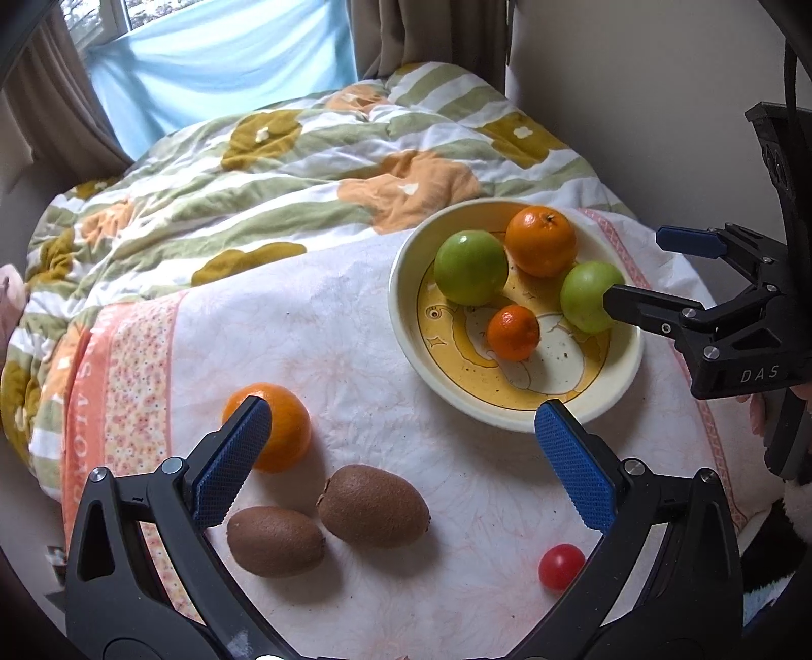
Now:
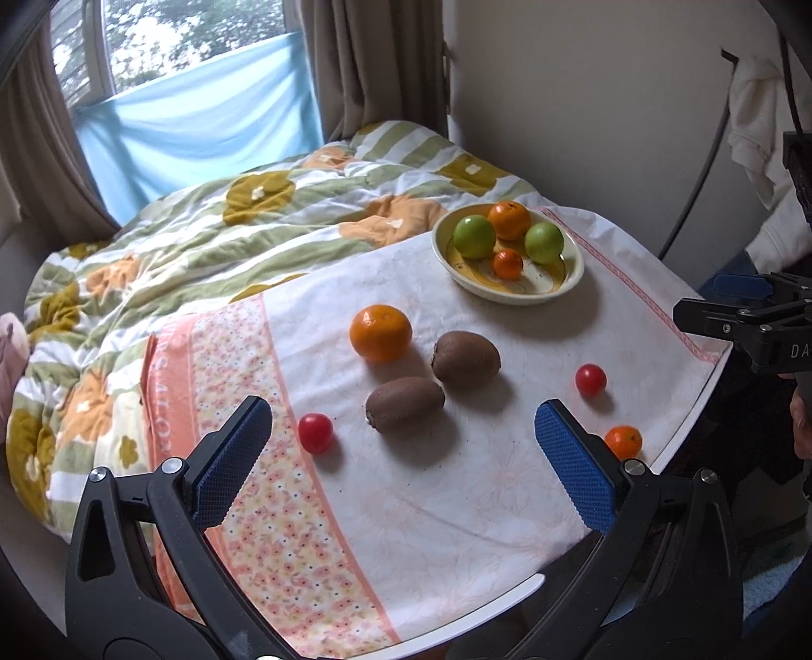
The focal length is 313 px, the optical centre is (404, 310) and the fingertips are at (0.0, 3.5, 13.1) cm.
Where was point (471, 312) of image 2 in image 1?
[426, 408]
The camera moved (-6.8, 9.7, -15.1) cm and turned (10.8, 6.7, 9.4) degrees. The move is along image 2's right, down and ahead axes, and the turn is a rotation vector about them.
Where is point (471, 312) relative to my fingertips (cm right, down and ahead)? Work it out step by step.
In image 1: (426, 408)
Lens distortion: small
Corrected for the turn = (426, 408) rotated by (-10.8, -6.7, -9.4) degrees = (412, 474)
Parallax in y = 474 − 312 = 162 px
Pixels from centre = 474 − 310 = 164 px
Depth = (focal length × move down − pixels from centre × move ahead) ÷ parallax = (313 × 9.7 − 164 × (-15.1)) ÷ 162 = (3036.1 − (-2476.4)) ÷ 162 = 5512.5 ÷ 162 = 34.0 cm
Right of the camera = (x − centre x) × depth ÷ focal length = (471 − 404) × 34.0 ÷ 313 = 7.3 cm
Down from the camera = (y − centre y) × depth ÷ focal length = (312 − 310) × 34.0 ÷ 313 = 0.2 cm
From the fingertips = (right, down, depth) − fingertips = (7.3, 0.2, 34.0) − (0.0, 3.5, 13.1) = (7.3, -3.3, 20.9) cm
Would closing now pinch that exact spot? no
